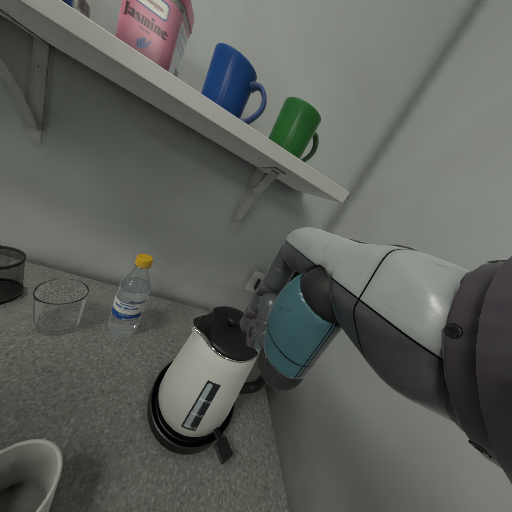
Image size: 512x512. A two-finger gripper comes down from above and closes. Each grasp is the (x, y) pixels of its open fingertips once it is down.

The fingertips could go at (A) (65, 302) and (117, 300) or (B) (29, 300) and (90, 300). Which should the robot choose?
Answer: B

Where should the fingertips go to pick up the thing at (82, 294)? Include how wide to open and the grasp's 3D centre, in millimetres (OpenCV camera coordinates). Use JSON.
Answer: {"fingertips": [[27, 303], [89, 300]], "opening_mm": 90, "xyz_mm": [-410, 97, 388]}

